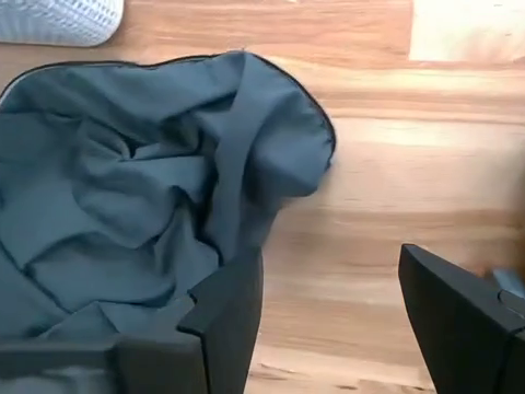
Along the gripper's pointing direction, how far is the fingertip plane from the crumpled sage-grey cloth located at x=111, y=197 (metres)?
0.066 m
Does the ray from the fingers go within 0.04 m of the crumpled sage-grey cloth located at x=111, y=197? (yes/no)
No
